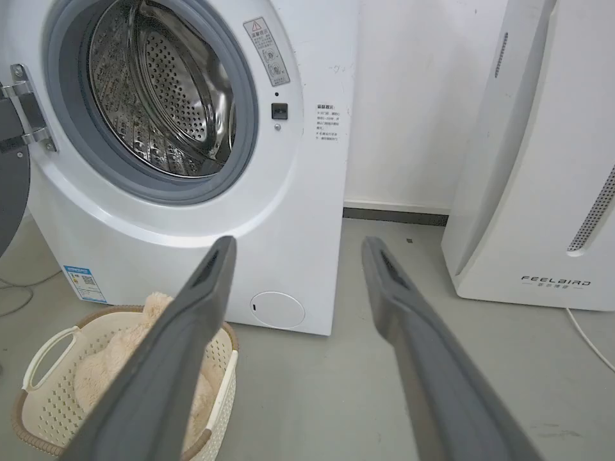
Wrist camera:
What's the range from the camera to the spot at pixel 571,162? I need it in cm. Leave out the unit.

53.6

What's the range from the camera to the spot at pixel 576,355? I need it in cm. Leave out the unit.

65.9

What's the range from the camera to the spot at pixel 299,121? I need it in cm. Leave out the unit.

42.7

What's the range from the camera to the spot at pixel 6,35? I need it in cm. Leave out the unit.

41.6

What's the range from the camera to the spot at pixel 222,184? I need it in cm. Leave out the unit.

50.4

